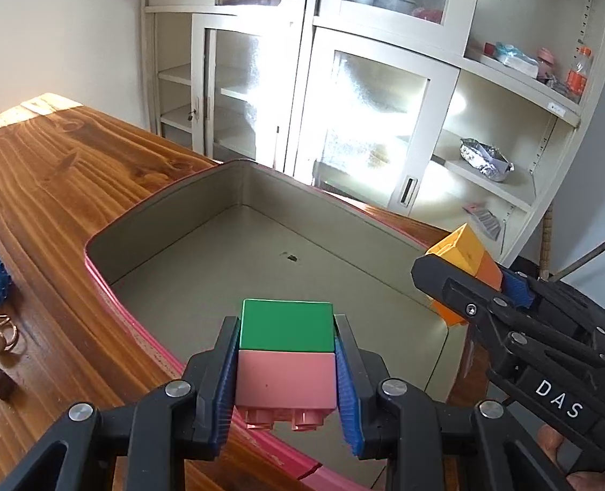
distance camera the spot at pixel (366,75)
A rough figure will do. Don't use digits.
Eighty-six centimetres
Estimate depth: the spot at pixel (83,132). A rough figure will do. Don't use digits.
Forty-two centimetres
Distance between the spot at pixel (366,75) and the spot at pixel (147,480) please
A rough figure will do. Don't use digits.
One hundred centimetres
